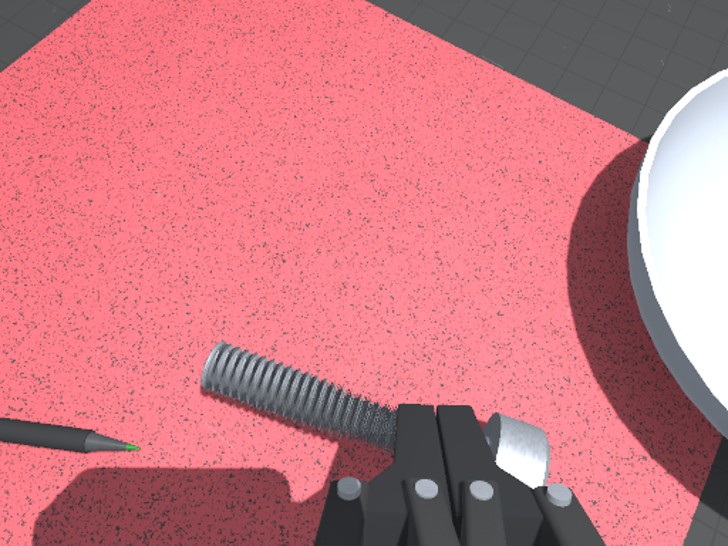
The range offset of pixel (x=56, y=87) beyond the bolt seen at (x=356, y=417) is 9 centimetres.
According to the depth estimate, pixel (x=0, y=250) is 24 centimetres from the camera.
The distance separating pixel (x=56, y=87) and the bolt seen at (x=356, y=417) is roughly 24 centimetres.
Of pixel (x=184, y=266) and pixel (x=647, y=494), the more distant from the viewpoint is pixel (x=184, y=266).
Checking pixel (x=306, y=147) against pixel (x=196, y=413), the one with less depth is pixel (x=196, y=413).
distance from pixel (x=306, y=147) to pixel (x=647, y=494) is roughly 22 centimetres
